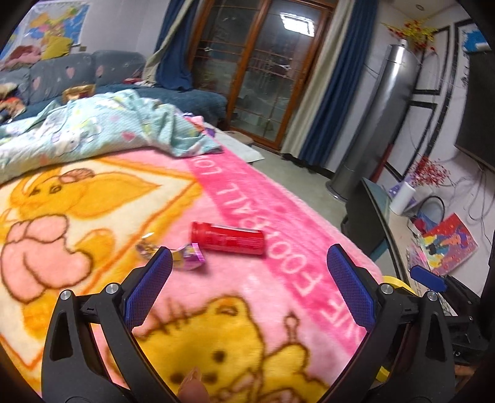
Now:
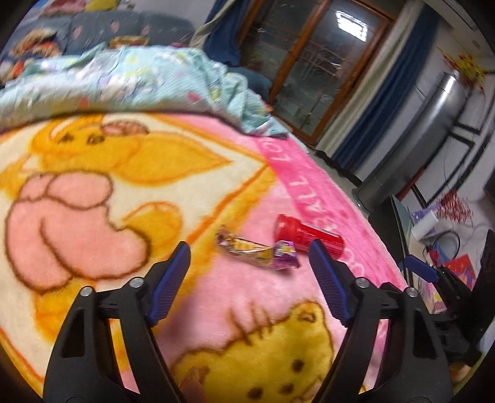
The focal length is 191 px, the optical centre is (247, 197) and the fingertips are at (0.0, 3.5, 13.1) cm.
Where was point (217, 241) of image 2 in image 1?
[138, 252]
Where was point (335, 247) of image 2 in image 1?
[253, 243]
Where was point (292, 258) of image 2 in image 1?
[197, 257]
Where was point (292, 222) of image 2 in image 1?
[202, 226]
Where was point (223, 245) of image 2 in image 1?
[142, 254]
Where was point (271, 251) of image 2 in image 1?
[180, 254]
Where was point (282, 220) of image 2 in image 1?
[194, 226]
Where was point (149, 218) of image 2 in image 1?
[92, 242]
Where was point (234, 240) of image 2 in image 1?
[153, 249]
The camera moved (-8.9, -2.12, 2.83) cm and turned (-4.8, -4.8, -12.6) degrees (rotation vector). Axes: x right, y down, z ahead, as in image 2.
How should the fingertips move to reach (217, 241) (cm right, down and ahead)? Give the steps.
Same point in image 1: (138, 252)
Lens distortion: too large to triangulate
Estimated depth ≈ 17.2 cm
Right of the camera ≈ -2.8 cm
Down from the camera ≈ 4.1 cm
Offset = (right, down, depth) - fingertips = (-2.8, 4.1, 17.2) - (0.0, 3.5, 13.1) = (-2.8, 0.6, 4.1) cm
Would the fingertips close on that exact spot? no
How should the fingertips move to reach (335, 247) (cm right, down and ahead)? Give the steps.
Same point in image 1: (253, 243)
Lens distortion: too large to triangulate
Estimated depth ≈ 20.2 cm
Right of the camera ≈ 10.4 cm
Down from the camera ≈ 5.9 cm
Offset = (right, down, depth) - fingertips = (10.4, 5.9, 20.2) - (0.0, 3.5, 13.1) = (10.4, 2.4, 7.1) cm
Would the fingertips close on that exact spot? no
